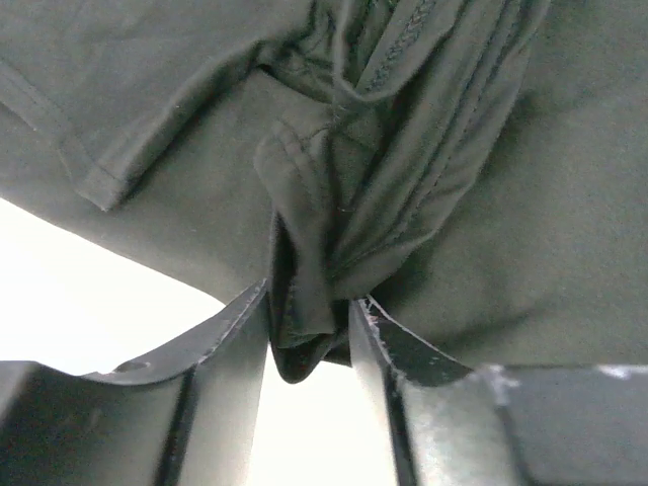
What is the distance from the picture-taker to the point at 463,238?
0.135m

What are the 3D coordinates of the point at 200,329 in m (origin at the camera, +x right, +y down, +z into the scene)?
(-0.030, 0.020, 0.097)

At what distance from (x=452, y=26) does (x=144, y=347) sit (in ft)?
0.652

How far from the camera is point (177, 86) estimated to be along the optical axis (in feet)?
0.581

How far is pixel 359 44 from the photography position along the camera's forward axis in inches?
5.50

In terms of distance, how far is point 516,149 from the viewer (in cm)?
13.4

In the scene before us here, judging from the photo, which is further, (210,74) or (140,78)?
(140,78)

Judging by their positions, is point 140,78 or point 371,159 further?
point 140,78

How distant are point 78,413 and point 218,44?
169 mm

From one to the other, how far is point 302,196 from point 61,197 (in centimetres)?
13.7

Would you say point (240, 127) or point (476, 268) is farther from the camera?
point (240, 127)

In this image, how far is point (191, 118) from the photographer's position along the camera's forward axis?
0.164 meters

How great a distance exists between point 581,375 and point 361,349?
0.182 feet

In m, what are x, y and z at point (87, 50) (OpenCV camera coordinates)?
(-0.116, -0.098, 0.195)

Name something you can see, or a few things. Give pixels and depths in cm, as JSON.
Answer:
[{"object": "black t-shirt", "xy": [204, 91], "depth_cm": 15.5}]

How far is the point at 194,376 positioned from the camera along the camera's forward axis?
0.219 feet

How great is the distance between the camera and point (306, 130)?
0.448ft

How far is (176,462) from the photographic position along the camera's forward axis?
0.202 feet
